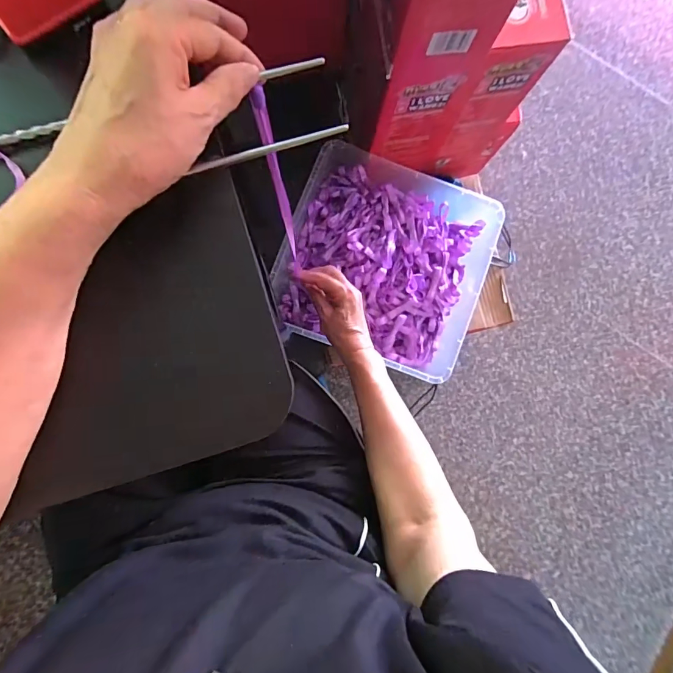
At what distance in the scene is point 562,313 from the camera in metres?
1.058

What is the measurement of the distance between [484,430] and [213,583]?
881mm

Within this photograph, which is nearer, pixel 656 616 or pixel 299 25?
pixel 299 25

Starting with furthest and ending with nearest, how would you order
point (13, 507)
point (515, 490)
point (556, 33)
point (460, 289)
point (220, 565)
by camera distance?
point (515, 490) → point (460, 289) → point (556, 33) → point (220, 565) → point (13, 507)

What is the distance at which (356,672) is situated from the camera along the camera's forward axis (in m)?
0.202

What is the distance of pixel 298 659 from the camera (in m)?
0.208

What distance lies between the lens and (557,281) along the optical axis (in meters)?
1.062

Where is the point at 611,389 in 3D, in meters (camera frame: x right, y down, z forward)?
(0.715, 0.137, 1.054)

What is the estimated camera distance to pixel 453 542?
0.355m

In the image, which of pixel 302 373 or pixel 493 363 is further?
pixel 493 363

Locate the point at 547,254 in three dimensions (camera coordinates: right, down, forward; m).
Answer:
(0.552, -0.215, 1.060)

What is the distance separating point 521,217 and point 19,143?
110.0 cm

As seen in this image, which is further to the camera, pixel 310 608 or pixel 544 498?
pixel 544 498

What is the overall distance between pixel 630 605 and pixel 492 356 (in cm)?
72.5

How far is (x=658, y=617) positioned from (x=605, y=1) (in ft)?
5.691

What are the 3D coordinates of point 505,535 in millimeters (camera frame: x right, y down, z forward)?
(424, 500, 1017)

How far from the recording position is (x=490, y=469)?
102.2 cm

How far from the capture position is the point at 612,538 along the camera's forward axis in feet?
3.425

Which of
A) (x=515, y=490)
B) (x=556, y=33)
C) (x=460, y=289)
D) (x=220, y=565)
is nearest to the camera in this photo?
(x=220, y=565)

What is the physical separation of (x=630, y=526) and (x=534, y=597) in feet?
3.445

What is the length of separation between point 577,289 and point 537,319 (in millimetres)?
137

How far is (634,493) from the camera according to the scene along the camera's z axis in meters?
1.050

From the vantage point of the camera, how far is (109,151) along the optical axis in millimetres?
194
